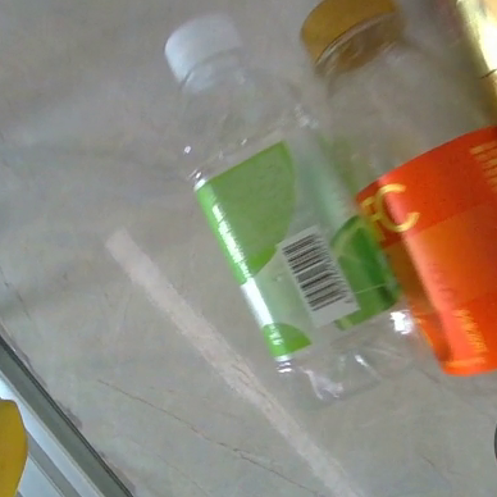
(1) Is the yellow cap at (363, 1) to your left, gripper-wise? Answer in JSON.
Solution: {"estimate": false}
